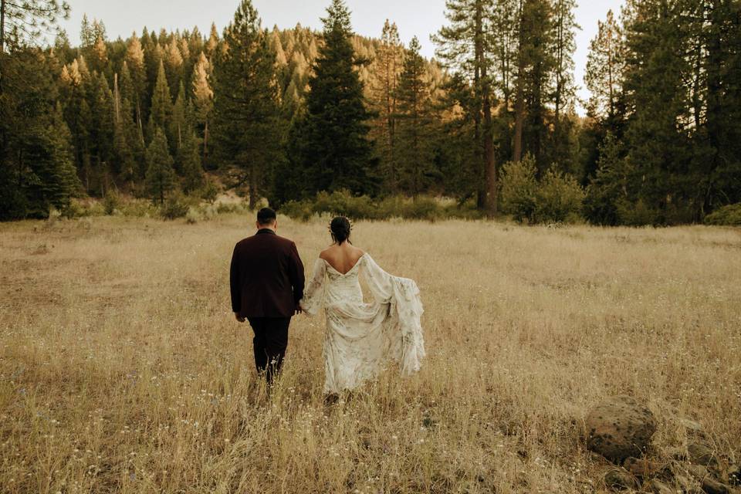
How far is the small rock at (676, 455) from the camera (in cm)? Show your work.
Edges: (663, 454), (686, 453)
Real size ≈ 21.2 cm
Size in the image = sqrt((686 - 663)^2 + (454 - 453)^2) = 23 px
Focal length ≈ 420 px
Depth = focal length * real size / size in the image = 420 * 21.2 / 23 = 387.1 cm
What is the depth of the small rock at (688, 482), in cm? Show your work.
Edges: (674, 483), (700, 483)
Real size ≈ 20.8 cm
Size in the image = 700 - 674 = 26 px
Depth = focal length * real size / size in the image = 420 * 20.8 / 26 = 336.0 cm
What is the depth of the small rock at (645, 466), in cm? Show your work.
Edges: (623, 464), (661, 471)
Real size ≈ 35.0 cm
Size in the image = sqrt((661 - 623)^2 + (471 - 464)^2) = 39 px
Depth = focal length * real size / size in the image = 420 * 35.0 / 39 = 376.9 cm
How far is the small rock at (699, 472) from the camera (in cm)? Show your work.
Edges: (689, 472), (709, 472)
Real size ≈ 17.7 cm
Size in the image = 709 - 689 = 20 px
Depth = focal length * real size / size in the image = 420 * 17.7 / 20 = 371.7 cm
